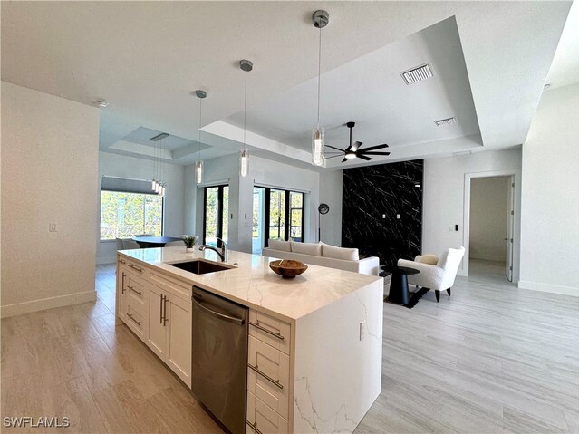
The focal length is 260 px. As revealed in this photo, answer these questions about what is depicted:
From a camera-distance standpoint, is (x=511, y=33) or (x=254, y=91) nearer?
(x=511, y=33)

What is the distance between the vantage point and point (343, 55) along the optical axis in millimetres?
2314

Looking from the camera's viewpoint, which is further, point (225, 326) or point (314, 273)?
point (314, 273)

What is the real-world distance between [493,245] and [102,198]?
37.0ft

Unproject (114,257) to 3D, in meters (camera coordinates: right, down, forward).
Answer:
(-4.46, 1.04, 6.58)

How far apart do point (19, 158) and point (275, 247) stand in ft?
12.3

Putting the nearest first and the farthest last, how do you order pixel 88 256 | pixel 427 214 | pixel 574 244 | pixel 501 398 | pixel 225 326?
1. pixel 225 326
2. pixel 501 398
3. pixel 88 256
4. pixel 574 244
5. pixel 427 214

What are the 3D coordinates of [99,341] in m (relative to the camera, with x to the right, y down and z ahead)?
(-1.88, 1.23, 2.55)

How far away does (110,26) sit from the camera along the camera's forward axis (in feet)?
6.64

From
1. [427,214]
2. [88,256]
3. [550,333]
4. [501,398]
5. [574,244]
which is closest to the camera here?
[501,398]

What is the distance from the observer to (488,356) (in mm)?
2442

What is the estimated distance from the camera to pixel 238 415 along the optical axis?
4.66 ft

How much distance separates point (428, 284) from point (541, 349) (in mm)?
1468

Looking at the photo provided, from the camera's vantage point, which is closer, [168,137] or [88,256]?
[88,256]

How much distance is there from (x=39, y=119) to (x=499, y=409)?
17.8 feet

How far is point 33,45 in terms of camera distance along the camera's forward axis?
2.27 meters

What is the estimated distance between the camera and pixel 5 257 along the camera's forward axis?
9.92 feet

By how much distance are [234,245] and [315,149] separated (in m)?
4.43

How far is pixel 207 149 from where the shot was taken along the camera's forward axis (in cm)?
599

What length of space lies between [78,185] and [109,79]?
5.26ft

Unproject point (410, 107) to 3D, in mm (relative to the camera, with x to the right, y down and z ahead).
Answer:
(1885, -1700, 4005)

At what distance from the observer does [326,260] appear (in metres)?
4.08

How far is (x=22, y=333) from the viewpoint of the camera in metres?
2.63
